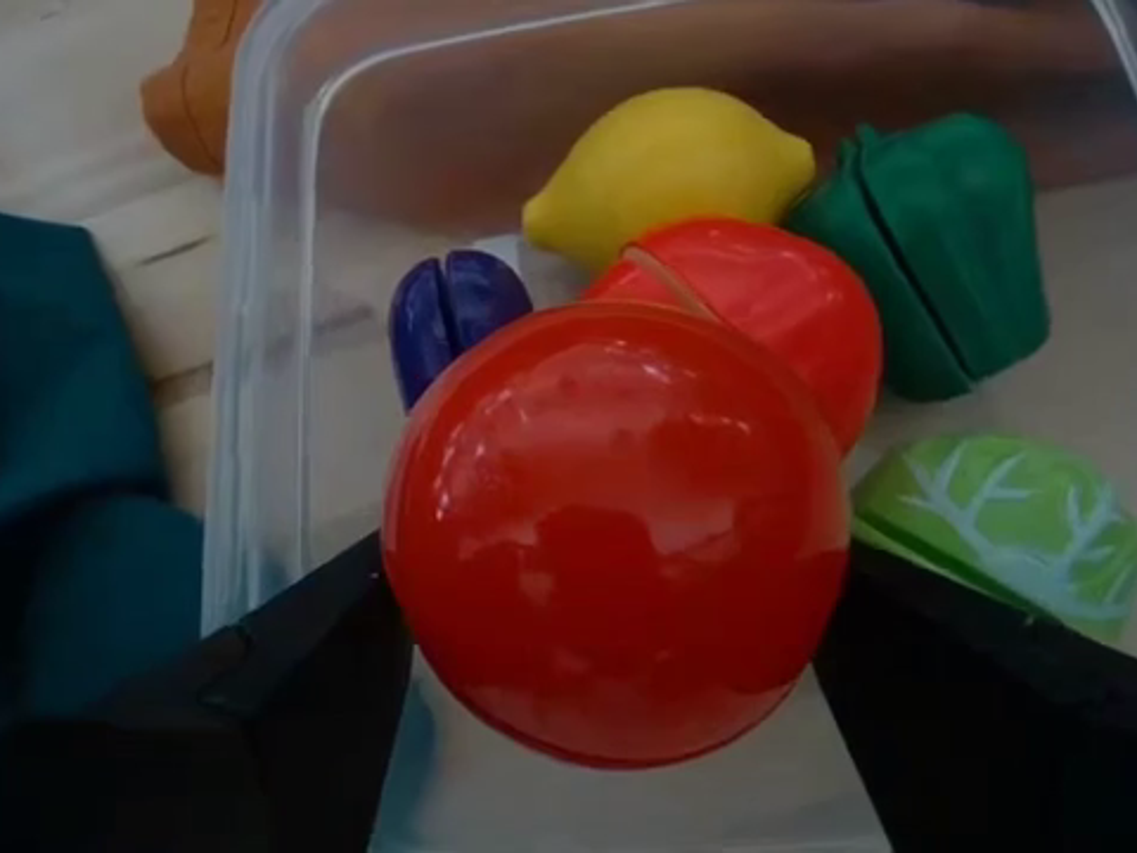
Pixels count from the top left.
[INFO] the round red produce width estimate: 50 mm
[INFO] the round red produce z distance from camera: 76 mm
